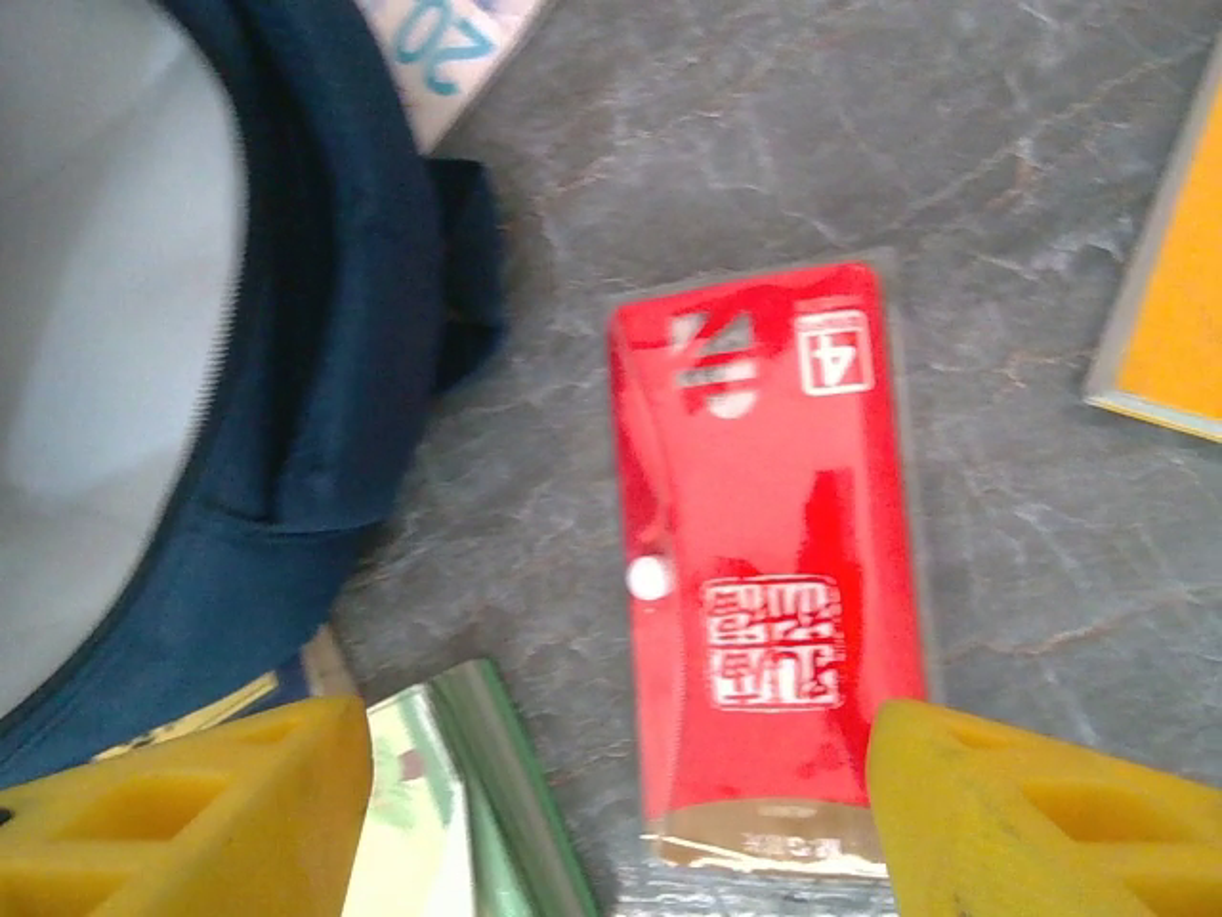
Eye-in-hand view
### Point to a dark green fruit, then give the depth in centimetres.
I can't find the dark green fruit in this picture.

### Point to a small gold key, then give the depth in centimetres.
I'd need a view that shows the small gold key, and this one doesn't.

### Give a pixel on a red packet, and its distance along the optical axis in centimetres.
(x=764, y=575), 20.3 cm

